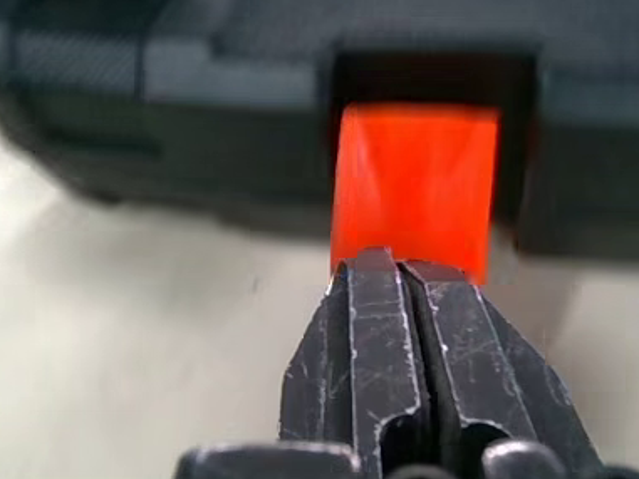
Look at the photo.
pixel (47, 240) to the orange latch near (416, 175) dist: 4.6 in
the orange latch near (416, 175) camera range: 4.3 in
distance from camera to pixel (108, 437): 5.9 in
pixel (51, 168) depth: 6.6 in
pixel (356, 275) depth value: 3.7 in
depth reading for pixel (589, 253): 5.5 in
